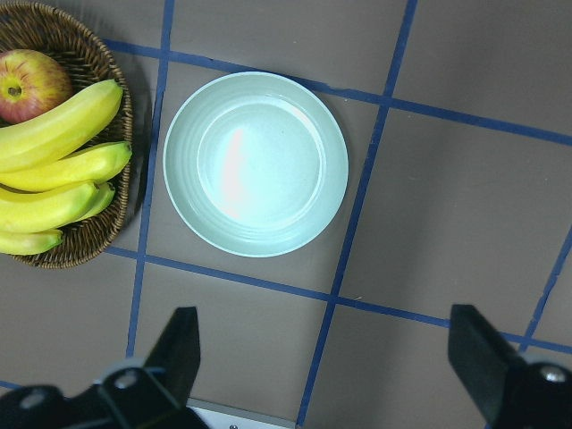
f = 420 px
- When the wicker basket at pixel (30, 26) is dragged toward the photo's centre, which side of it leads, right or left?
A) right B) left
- A
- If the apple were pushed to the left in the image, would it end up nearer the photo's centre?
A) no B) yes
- A
